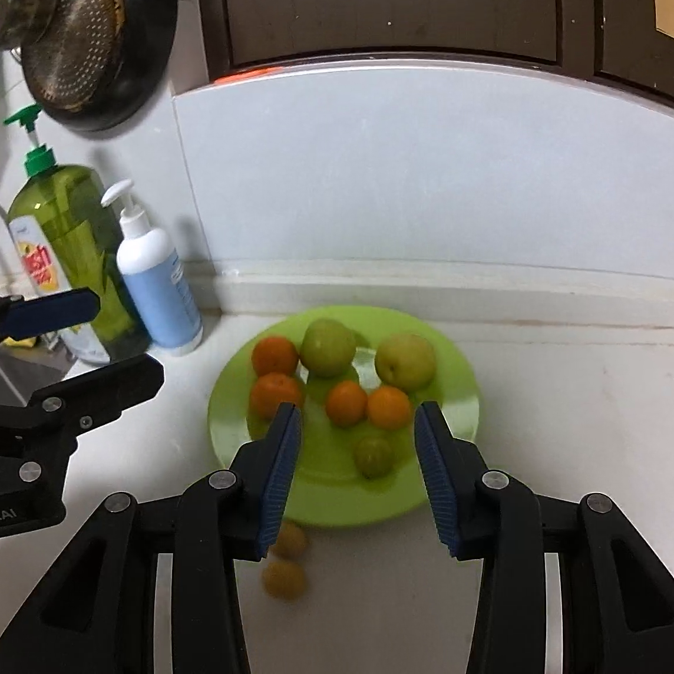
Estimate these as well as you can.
Tap the small green fruit near (x=373, y=455) on its right side, camera view. Does the small green fruit near (x=373, y=455) end up closer or farther, relative to the white pump bottle near (x=158, y=286)?
[a] farther
[b] closer
[b] closer
To guard the small green fruit near (x=373, y=455) against a sideways collision with the green dish soap bottle near (x=70, y=250), on which side of the small green fruit near (x=373, y=455) should a bumper go, right or left?
[a] left
[b] right
[a] left
If the photo were rotated 360 degrees, which side would the green dish soap bottle near (x=70, y=250) end up on, left or right?
[a] right
[b] left
[b] left
